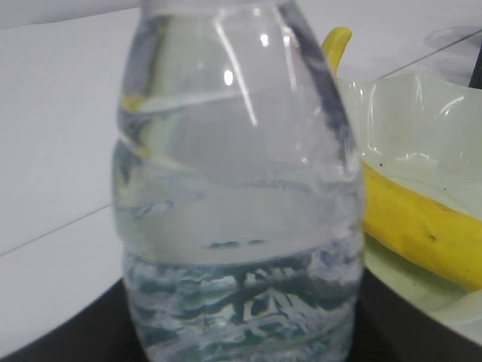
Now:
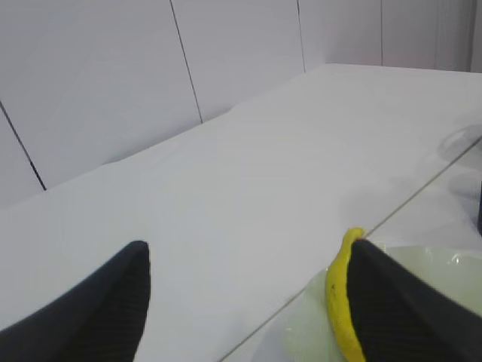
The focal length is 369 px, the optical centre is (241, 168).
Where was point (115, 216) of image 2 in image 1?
[38, 62]
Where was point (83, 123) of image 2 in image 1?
out of view
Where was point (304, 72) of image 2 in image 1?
out of view
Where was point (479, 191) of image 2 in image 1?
[467, 73]
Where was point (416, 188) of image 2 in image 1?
[399, 65]
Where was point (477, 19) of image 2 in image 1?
out of view
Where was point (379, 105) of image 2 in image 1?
[365, 2]
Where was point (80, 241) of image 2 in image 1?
out of view
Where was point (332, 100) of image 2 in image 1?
out of view
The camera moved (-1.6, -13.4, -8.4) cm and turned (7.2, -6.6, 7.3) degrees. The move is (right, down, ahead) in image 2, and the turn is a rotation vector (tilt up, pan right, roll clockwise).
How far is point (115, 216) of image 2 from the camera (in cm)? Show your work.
In image 1: (38, 62)
Lens distortion: small
Corrected for the turn = (38, 62) rotated by (-7.2, 6.6, -7.3) degrees = (86, 137)
Shift in y = 137 − 216 = -79 px
Pixels from centre = 137 − 168 = -31 px
Depth = (focal length × move down − pixels from centre × move ahead) ÷ shift = (369 × (-13.4) − (-31) × (-8.4)) ÷ (-79) = (-4944.6 − 260.4) ÷ (-79) = -5205 ÷ (-79) = 65.9 cm
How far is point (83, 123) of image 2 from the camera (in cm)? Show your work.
In image 1: out of view, so can't triangulate
Depth by eye ≈ 83.0 cm
